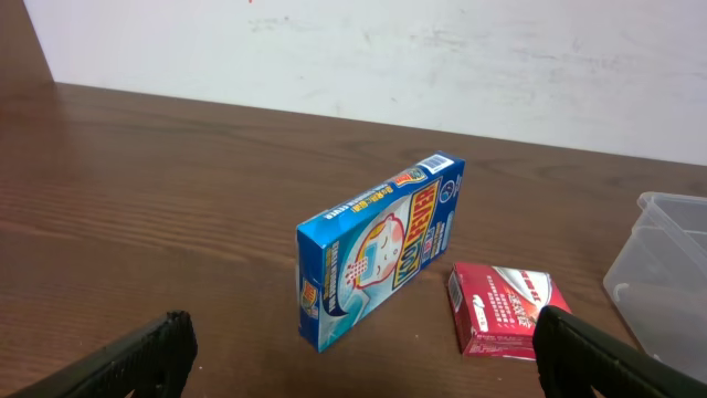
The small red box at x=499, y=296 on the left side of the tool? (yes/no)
no
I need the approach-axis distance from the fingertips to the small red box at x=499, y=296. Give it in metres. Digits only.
0.145
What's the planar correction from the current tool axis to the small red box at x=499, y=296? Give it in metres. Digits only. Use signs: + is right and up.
[0.111, -0.117]
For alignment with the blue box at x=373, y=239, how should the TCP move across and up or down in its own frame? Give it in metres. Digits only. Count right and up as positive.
[0.013, -0.063]
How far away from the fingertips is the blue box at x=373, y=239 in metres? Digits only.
0.155
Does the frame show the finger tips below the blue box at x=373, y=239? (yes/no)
yes
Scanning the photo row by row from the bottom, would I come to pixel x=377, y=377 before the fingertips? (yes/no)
yes
